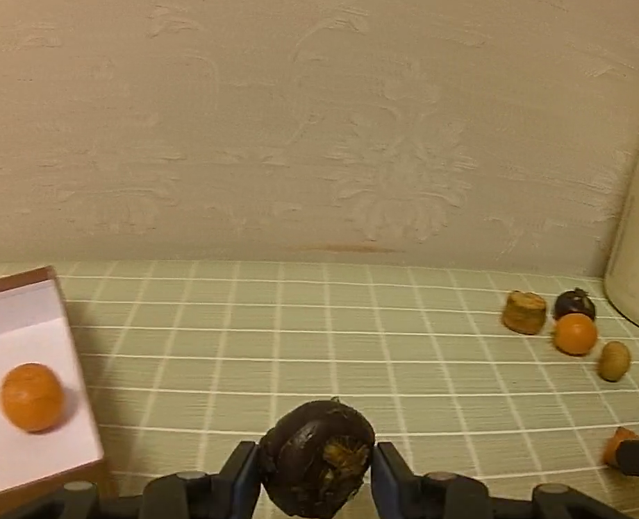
From this vantage point, how far off is the dark brown fruit at (317,458) in centimeters? Roughly is fine.

13

Is point (521,300) less than 20 cm out from the lens?

no

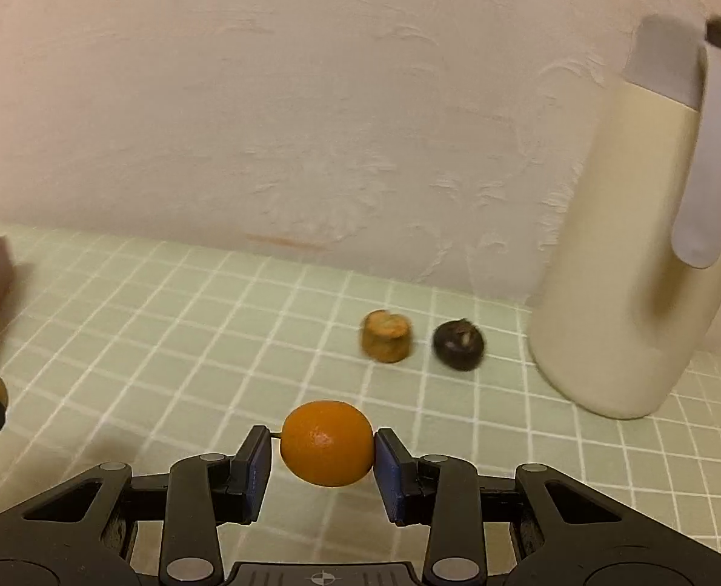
From this vantage point, how far off is the smooth orange citrus fruit at (327,442) in centimeters? Roughly is fine.

13

Is the cream jug at (645,251) less than 54 cm out from the lens?

yes

